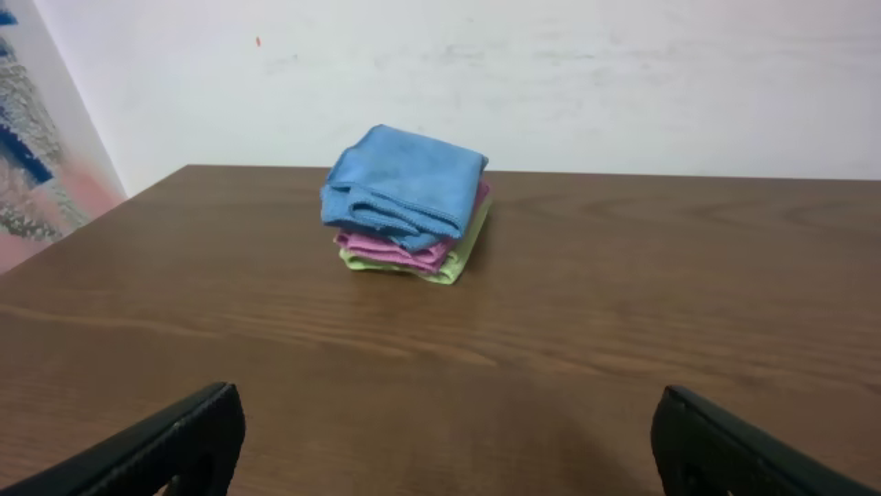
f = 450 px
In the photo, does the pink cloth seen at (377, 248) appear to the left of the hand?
Yes.

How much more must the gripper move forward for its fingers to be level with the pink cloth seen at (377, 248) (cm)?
~28.1 centimetres.

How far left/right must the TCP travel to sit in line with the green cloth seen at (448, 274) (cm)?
0.3 centimetres right.

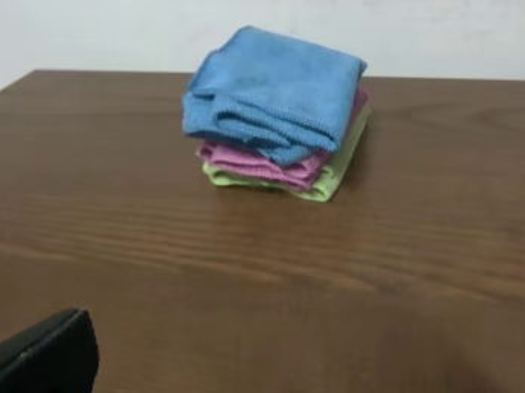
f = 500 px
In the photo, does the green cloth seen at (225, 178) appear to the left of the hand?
Yes.

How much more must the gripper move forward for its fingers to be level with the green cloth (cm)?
~30.5 centimetres.

